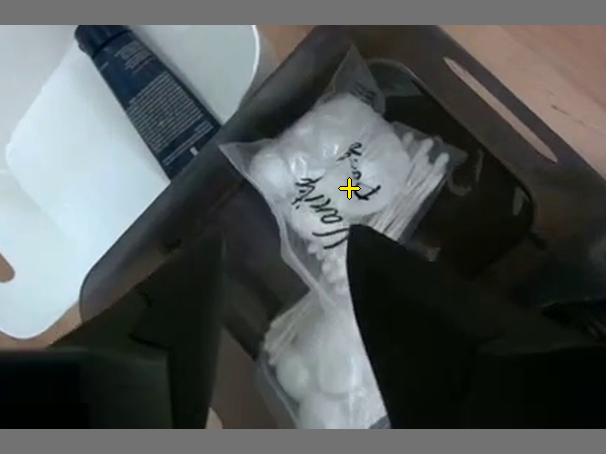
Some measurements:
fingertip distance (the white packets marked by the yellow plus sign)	8.7 cm.
